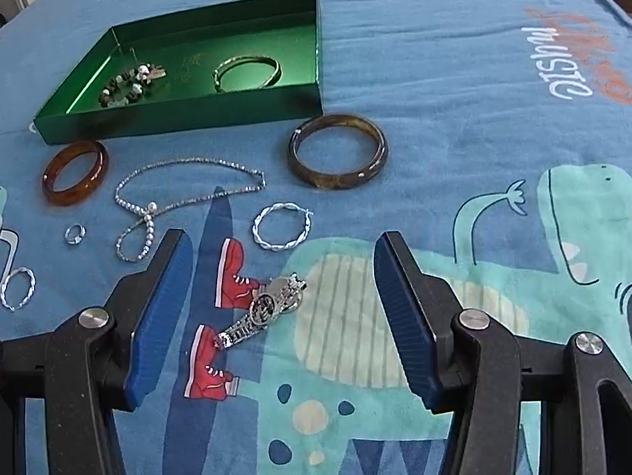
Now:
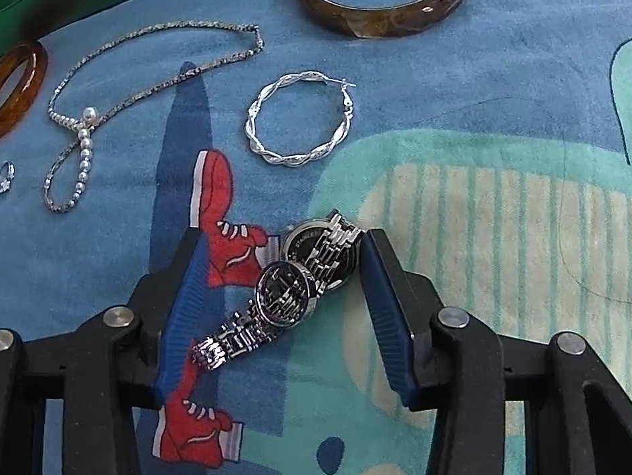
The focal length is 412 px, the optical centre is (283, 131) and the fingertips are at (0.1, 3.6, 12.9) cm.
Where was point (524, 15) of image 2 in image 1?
[413, 181]
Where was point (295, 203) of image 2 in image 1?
[275, 268]
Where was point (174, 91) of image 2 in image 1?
[210, 203]
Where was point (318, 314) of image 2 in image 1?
[280, 320]
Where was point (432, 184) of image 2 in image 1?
[346, 264]
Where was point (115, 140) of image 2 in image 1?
[170, 225]
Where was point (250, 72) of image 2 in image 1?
[257, 199]
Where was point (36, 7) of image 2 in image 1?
[99, 118]
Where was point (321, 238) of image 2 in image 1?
[285, 284]
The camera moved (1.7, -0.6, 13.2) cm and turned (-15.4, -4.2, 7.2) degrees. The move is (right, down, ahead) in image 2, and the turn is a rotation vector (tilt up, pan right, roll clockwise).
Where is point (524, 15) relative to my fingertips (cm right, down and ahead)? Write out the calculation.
Same point in image 1: (413, 181)
Lens distortion: too large to triangulate
Depth: about 13.6 cm
Right of the camera: about 9.4 cm
Down from the camera: about -4.5 cm
From the fingertips = (right, down, depth) - fingertips = (9.4, -4.5, 13.6) - (0.1, 3.6, 12.9) = (9.3, -8.1, 0.7) cm
Is that point where the fingertips would close? no
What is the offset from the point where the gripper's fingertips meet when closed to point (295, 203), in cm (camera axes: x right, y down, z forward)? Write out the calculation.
Same point in image 1: (275, 268)
Lens distortion: too large to triangulate
Depth: about 13.0 cm
Right of the camera = (x - centre x) * depth / focal length = (295 - 283) * 13.0 / 412 = 0.4 cm
Down from the camera = (y - centre y) * depth / focal length = (203 - 131) * 13.0 / 412 = 2.3 cm
From the fingertips = (right, down, depth) - fingertips = (0.4, 2.3, 13.0) - (0.1, 3.6, 12.9) = (0.3, -1.3, 0.1) cm
Is that point where the fingertips would close? maybe
